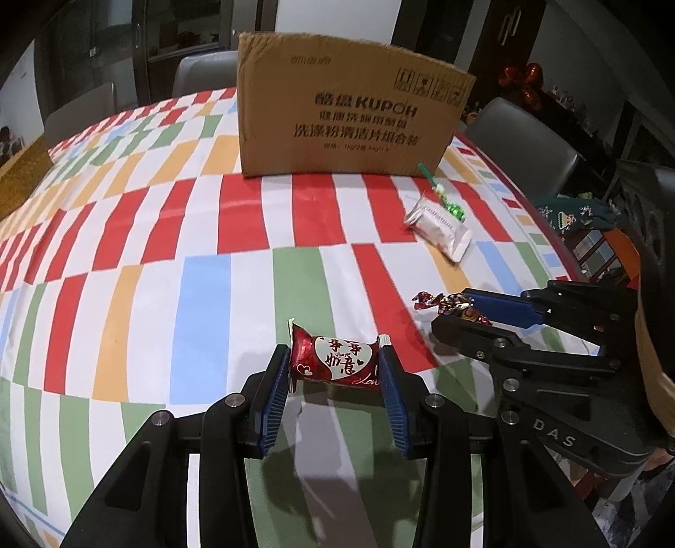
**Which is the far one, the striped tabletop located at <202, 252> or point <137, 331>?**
The striped tabletop located at <202, 252>

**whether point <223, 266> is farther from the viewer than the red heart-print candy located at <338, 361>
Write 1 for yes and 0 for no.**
1

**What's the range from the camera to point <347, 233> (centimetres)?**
Approximately 21.8 cm

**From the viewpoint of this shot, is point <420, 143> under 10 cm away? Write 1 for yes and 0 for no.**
0

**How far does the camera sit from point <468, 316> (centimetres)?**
Approximately 14.5 cm

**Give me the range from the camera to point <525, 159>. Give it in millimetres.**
Approximately 551 mm

